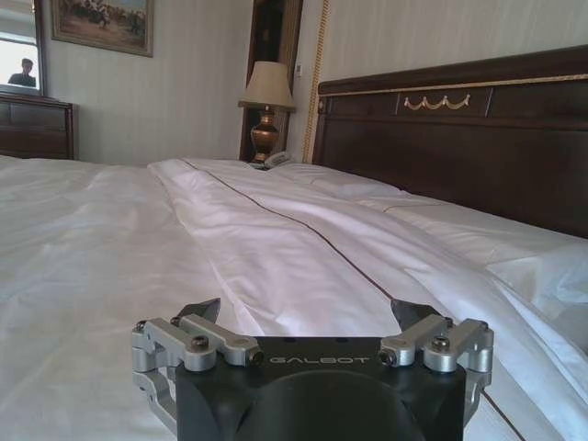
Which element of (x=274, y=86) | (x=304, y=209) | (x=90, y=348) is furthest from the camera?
(x=274, y=86)

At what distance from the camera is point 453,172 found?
55.78 inches

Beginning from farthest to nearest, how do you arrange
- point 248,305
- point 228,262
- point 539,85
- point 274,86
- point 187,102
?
point 187,102 → point 274,86 → point 539,85 → point 228,262 → point 248,305

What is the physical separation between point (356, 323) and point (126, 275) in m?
0.369

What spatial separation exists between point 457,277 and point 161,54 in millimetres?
3642

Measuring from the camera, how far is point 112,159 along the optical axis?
346.6cm

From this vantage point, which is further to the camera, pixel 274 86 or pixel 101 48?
pixel 101 48

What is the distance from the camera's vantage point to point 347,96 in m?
2.041

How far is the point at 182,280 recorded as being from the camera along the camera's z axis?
57.7 centimetres

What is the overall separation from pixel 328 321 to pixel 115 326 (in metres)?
0.261

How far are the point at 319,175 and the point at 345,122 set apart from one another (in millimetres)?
511

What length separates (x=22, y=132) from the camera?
8.935ft

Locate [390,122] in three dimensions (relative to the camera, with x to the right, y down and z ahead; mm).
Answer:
(488, -485, 1727)

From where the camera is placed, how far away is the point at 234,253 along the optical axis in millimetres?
604

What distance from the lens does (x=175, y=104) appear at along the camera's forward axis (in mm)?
3567

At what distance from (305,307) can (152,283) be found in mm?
254

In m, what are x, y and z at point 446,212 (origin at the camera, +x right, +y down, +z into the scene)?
(0.474, -0.032, 1.086)

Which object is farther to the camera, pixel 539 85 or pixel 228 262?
pixel 539 85

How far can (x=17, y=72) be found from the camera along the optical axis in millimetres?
2976

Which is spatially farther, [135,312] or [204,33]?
[204,33]

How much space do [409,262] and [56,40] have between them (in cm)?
367.9

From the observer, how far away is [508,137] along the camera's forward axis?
120.9 cm

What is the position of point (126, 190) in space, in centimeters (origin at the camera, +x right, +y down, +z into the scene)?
(-49.7, -10.0, 109.2)
